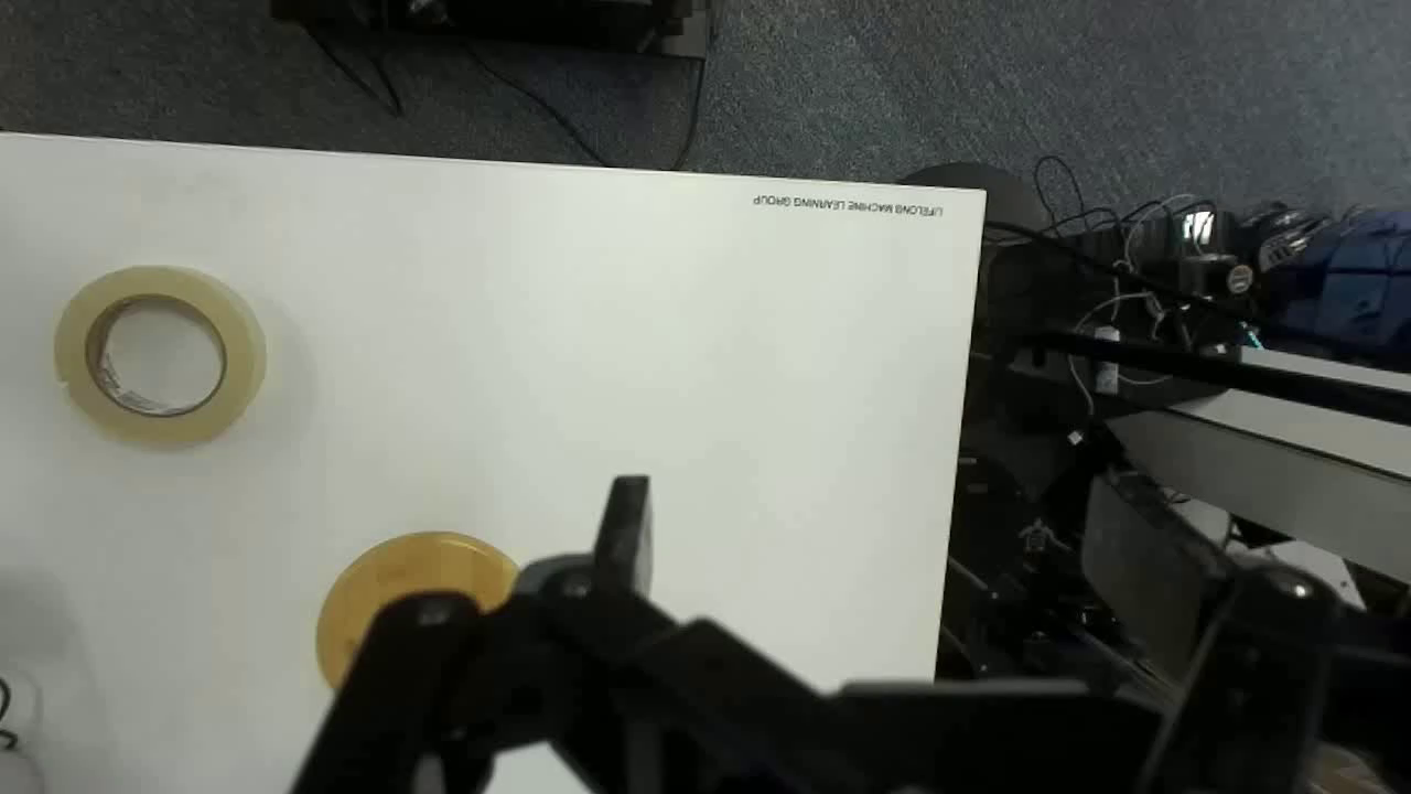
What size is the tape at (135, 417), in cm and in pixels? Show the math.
Real size ≈ 11.8 cm
Opposite edges: (159, 267), (159, 446)
Apparent size = 446 - 267 = 179 px
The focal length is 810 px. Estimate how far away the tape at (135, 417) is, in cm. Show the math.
Distance = focal length * real size / apparent size = 810 * 11.8 / 179 = 53.4 cm
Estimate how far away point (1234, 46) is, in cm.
149.5
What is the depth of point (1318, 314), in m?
1.31
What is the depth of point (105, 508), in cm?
56.1
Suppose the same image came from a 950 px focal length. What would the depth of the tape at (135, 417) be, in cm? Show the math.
Distance = focal length * real size / apparent size = 950 * 11.8 / 179 = 62.6 cm
